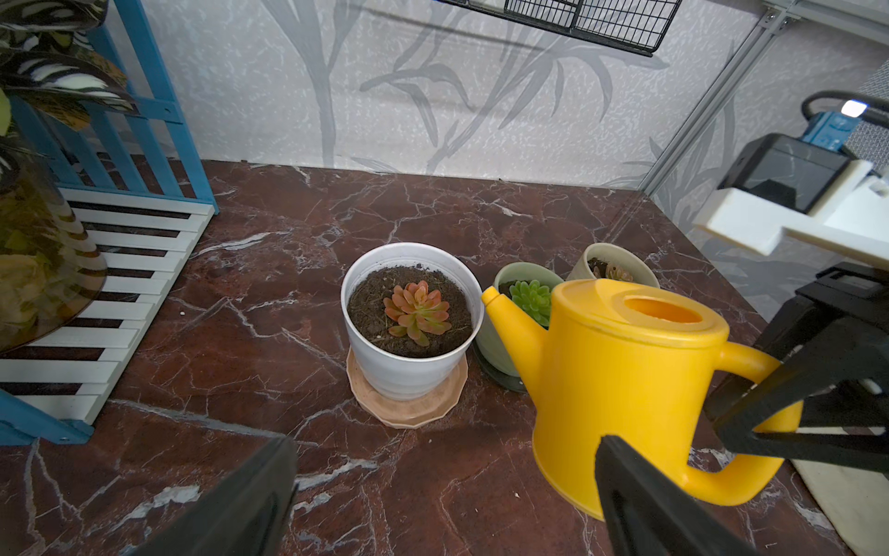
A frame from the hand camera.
Are the gripper fingertips closer than 250 mm to the succulent pot at column 409, row 365? (Y/N)
Answer:
Y
side-to-side offset of the watering can at column 620, row 375 from fingertips
(Unit: mm)
Answer:
98 mm right
